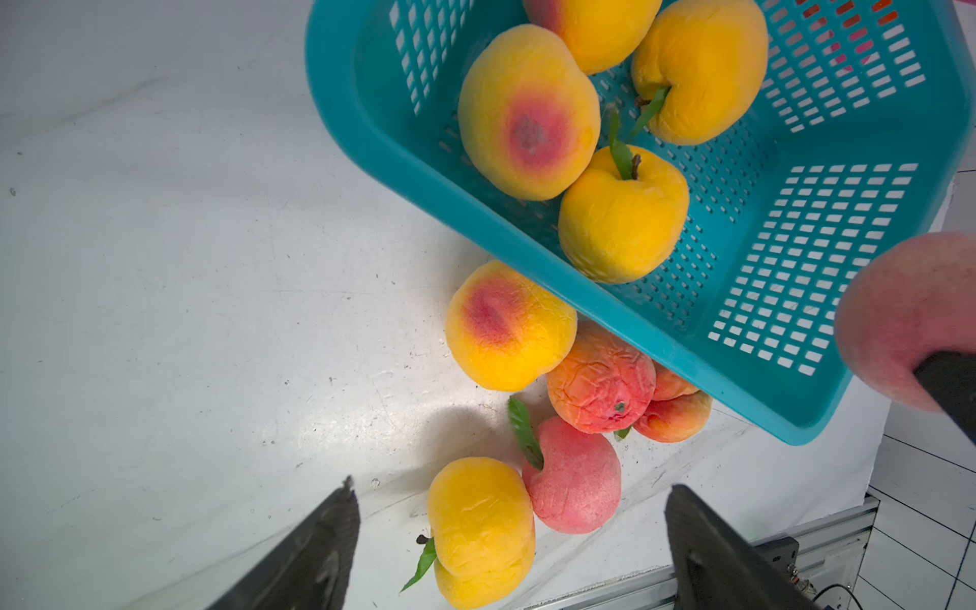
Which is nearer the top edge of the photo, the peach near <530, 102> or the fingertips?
The peach near <530, 102>.
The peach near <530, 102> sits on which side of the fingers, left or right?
Right.
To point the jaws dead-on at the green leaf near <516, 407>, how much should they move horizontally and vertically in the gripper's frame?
Right: 1.3 cm, down: 9.6 cm.
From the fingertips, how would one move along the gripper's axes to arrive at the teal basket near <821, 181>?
Right: 26.6 cm, up: 4.6 cm, forward: 23.3 cm.
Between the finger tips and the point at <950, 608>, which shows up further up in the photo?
The finger tips.
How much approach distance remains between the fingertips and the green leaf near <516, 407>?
13.9 cm.
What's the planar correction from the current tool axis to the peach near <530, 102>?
Right: 1.4 cm, up: 9.5 cm.
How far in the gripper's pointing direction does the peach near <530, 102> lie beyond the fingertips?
11.5 cm.
